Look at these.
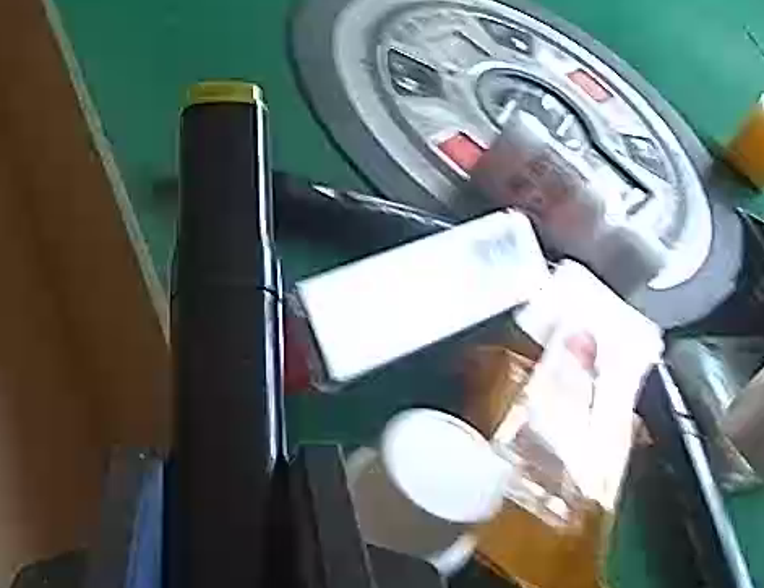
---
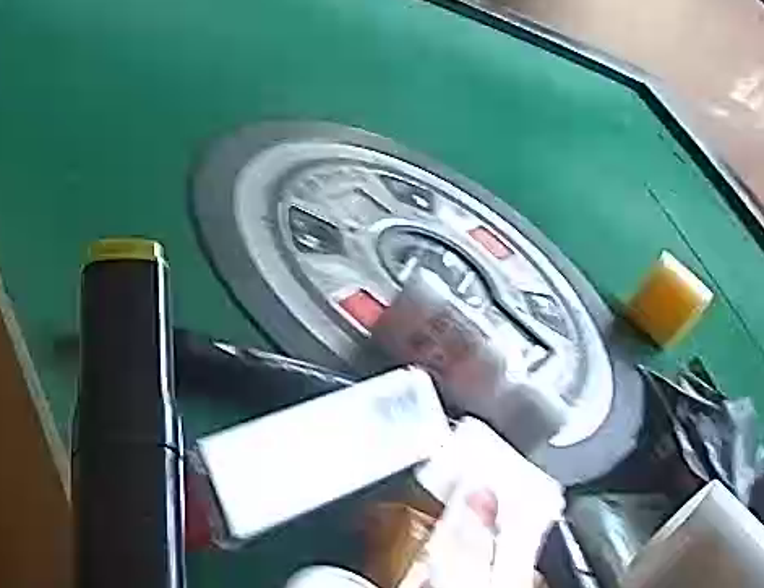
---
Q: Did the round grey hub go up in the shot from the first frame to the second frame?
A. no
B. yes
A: A
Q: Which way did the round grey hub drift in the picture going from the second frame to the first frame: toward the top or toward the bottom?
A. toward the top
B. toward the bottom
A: A
